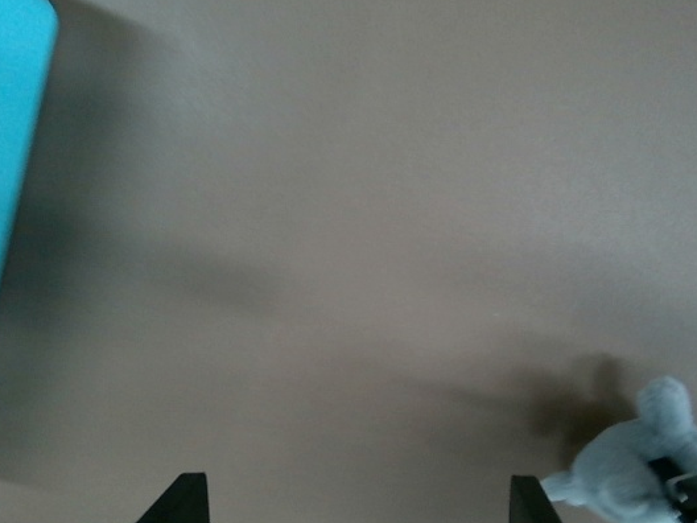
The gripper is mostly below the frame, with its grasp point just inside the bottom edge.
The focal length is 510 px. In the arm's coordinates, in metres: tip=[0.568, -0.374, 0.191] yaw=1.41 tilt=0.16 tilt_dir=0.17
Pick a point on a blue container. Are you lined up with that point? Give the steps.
Blue container: at (9, 21)
Going straight down, the gripper lands at: (360, 331)
Gap right in the image ≈ -0.197 m
Gap up in the image ≈ 0.195 m
Image right, in the arm's axes = (cos(yaw), sin(yaw)) = (cos(1.41), sin(1.41)) = (0.160, 0.987)
Image up, in the arm's axes = (-sin(yaw), cos(yaw)) = (-0.987, 0.160)
Move = gap right × image right + gap up × image up = -0.197 × (0.160, 0.987) + 0.195 × (-0.987, 0.160) = (-0.224, -0.163) m
New position = tip + move = (0.568, -0.374) + (-0.224, -0.163) = (0.344, -0.537) m
Length of the move = √((-0.224)² + (-0.163)²) = 0.277 m
Lined up (within 0.02 m)? 0.277 ≥ 0.02, so no
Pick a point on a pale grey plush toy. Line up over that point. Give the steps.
Pale grey plush toy: at (611, 480)
Going straight down, the gripper lands at: (360, 331)
Gap right in the image ≈ 0.161 m
Gap up in the image ≈ -0.090 m
Image right, in the arm's axes = (cos(yaw), sin(yaw)) = (cos(1.41), sin(1.41)) = (0.160, 0.987)
Image up, in the arm's axes = (-sin(yaw), cos(yaw)) = (-0.987, 0.160)
Move = gap right × image right + gap up × image up = 0.161 × (0.160, 0.987) + (-0.090) × (-0.987, 0.160) = (0.115, 0.145) m
New position = tip + move = (0.568, -0.374) + (0.115, 0.145) = (0.683, -0.229) m
Length of the move = √(0.115² + 0.145²) = 0.185 m
Lined up to begin with (within 0.02 m)? 0.185 ≥ 0.02, so no
